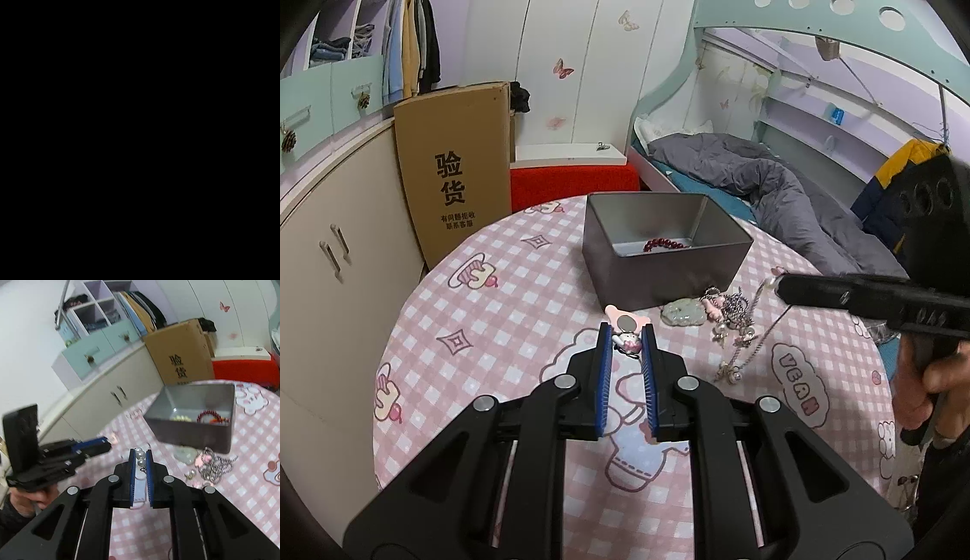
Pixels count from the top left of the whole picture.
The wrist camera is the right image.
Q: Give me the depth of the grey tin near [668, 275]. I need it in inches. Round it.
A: 9 in or so.
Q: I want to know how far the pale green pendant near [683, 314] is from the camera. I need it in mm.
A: Somewhere near 235 mm.
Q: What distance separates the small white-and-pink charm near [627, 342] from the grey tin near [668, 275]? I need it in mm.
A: Close to 104 mm.
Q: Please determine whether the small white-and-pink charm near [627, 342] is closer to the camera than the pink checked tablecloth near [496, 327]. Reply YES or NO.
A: YES
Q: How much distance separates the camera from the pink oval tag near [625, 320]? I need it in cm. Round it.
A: 13 cm or so.
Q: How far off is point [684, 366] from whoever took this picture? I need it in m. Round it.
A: Looks like 0.09 m.
